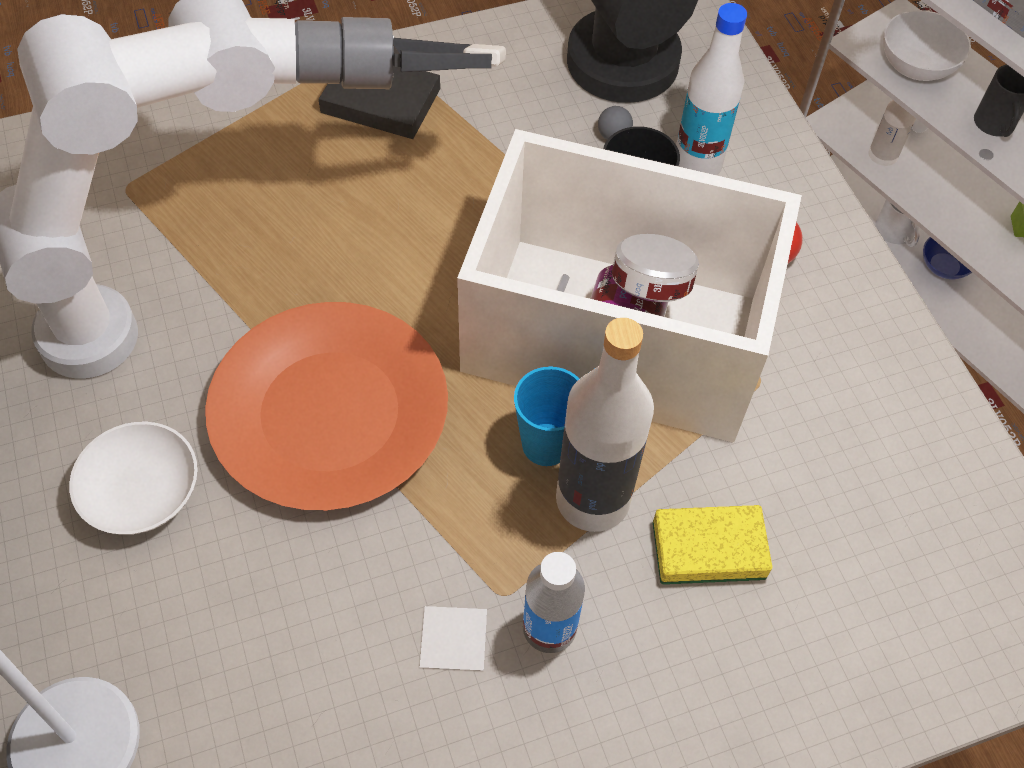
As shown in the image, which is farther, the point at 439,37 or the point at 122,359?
the point at 439,37

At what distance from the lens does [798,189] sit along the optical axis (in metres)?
1.407

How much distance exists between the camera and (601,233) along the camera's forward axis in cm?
129.7

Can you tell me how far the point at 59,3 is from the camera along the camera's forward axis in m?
2.842

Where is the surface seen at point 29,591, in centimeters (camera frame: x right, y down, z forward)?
(-46.3, 19.9, 112.5)

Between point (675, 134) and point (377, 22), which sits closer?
point (377, 22)

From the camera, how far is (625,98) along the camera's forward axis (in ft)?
4.799

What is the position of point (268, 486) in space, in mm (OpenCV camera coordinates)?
(-242, 102, 1166)

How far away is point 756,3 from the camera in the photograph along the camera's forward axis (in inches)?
114.07

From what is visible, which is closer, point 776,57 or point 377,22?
point 377,22

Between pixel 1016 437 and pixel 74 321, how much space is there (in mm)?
1798

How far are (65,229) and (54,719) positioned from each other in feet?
1.443

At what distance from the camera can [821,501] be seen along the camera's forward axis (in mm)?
1193

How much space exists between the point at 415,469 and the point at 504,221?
272 mm

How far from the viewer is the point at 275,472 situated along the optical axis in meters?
1.184

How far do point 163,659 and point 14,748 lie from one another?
14.4cm

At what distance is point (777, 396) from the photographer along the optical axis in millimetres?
1256
